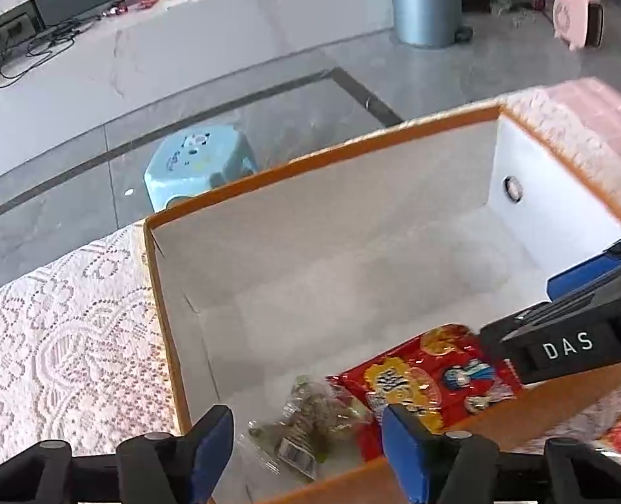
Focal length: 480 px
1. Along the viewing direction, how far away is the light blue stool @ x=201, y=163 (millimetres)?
985 millimetres.
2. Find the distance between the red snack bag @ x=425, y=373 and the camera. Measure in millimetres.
301 millimetres.
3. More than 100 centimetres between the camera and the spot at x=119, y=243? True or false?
False.
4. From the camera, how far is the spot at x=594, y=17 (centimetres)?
136.4 centimetres.
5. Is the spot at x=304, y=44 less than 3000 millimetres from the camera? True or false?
True.
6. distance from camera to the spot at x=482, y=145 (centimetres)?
37.6 centimetres.
